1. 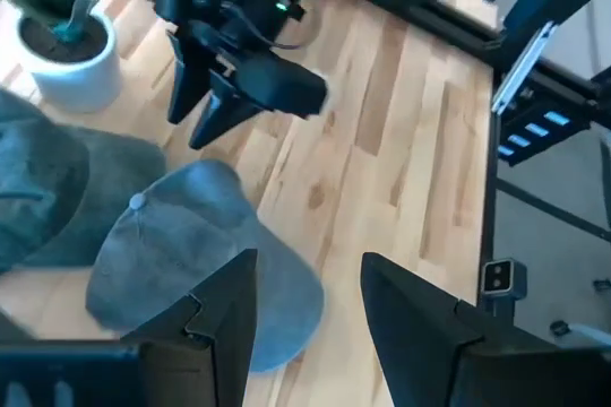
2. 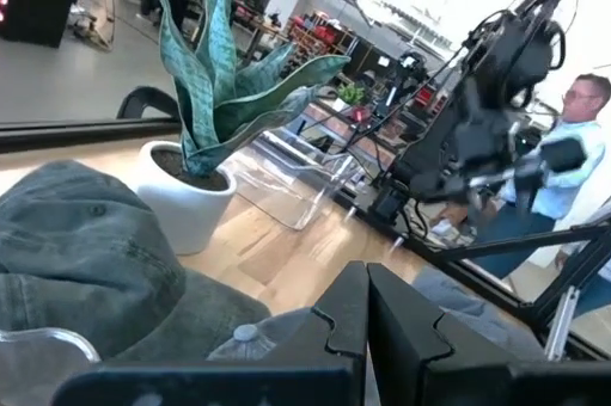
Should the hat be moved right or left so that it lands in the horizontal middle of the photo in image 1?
Right

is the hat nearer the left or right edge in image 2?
Left

